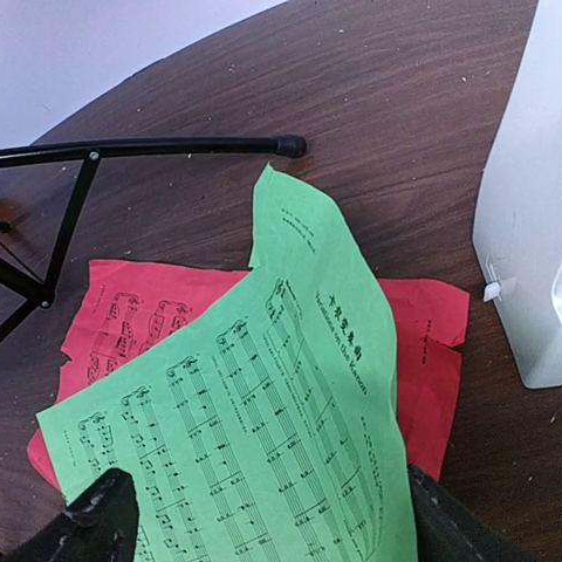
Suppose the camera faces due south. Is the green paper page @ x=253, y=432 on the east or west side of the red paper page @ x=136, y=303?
west
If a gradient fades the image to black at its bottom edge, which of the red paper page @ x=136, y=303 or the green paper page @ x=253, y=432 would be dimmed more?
the green paper page
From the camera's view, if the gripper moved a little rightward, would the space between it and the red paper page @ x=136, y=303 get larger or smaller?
larger
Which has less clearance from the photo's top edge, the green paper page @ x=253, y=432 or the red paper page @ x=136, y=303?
the red paper page
